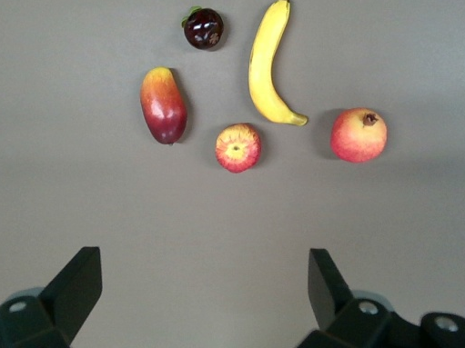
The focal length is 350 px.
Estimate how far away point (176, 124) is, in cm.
54.7
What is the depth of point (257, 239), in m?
0.60
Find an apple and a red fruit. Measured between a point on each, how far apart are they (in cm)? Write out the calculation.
Apple: pixel (360, 130), depth ≈ 47.6 cm
Red fruit: pixel (162, 102), depth ≈ 53.8 cm
Gap in the image plane ≈ 28.3 cm
Depth gap = 53.8 - 47.6 = 6.2 cm
Total distance = sqrt(gap in the image plane^2 + depth gap^2) = sqrt(28.3^2 + 6.2^2) = 29.0 cm
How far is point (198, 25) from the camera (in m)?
0.52
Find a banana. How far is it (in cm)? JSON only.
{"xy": [267, 100], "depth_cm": 52.7}
